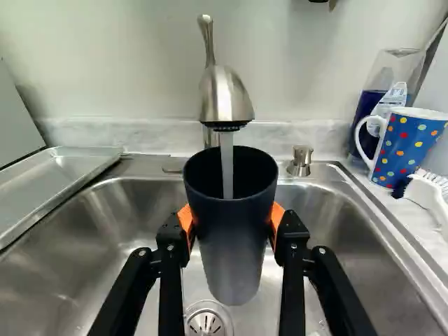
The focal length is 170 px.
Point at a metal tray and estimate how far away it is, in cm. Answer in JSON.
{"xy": [43, 180], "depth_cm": 44.1}
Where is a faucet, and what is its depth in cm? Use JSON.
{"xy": [299, 166], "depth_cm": 37.5}
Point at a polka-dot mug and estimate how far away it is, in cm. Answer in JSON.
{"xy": [411, 129], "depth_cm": 26.9}
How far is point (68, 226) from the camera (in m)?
0.307
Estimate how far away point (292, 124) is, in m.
0.422
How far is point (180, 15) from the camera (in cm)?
34.4
